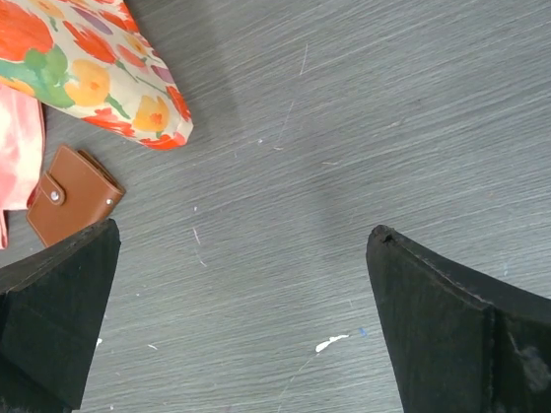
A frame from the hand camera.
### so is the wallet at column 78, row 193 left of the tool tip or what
yes

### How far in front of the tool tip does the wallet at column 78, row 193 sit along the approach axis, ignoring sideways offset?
7.3 in

